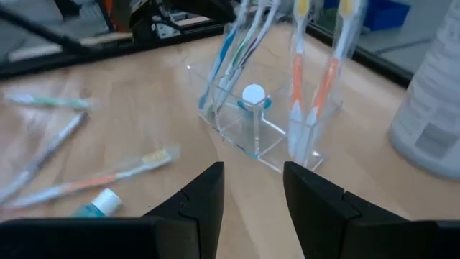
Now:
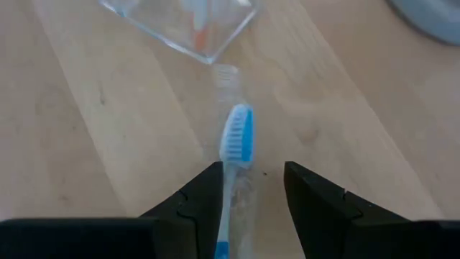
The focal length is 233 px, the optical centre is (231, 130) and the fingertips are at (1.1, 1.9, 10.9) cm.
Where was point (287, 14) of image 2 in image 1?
[341, 160]
